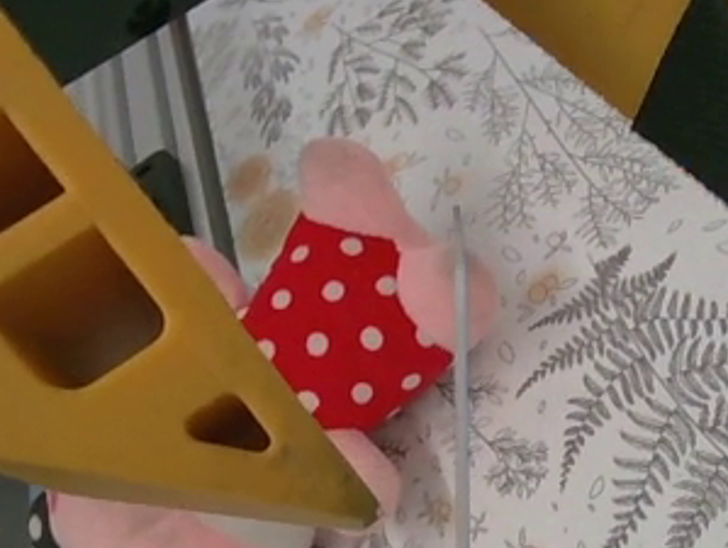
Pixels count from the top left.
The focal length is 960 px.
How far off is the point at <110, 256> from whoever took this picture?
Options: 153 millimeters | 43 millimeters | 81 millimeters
81 millimeters

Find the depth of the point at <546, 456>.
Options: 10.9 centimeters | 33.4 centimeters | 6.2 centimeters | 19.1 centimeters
33.4 centimeters

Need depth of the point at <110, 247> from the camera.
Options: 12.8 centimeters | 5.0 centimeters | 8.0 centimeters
8.0 centimeters

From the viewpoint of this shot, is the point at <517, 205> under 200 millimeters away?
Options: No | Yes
No

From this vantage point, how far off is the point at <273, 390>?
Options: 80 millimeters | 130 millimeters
80 millimeters

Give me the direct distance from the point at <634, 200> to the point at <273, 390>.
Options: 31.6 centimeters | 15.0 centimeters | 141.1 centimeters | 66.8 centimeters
31.6 centimeters

